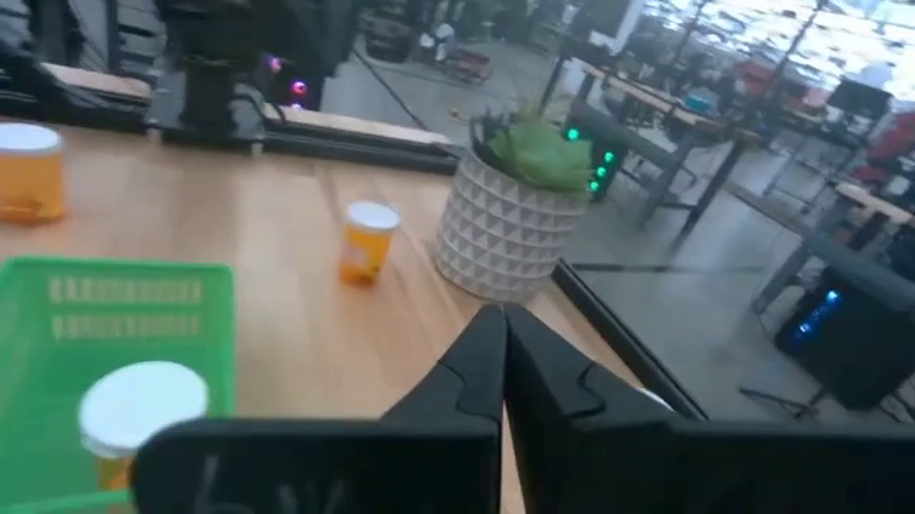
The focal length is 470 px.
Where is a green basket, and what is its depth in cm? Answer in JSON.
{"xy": [96, 314], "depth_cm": 27.9}
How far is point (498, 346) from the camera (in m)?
0.083
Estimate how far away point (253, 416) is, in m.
0.281
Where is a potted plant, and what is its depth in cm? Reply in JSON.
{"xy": [516, 204], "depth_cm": 41.7}
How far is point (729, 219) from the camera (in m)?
3.962
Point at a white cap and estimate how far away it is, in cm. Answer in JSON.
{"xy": [147, 397], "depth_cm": 20.0}
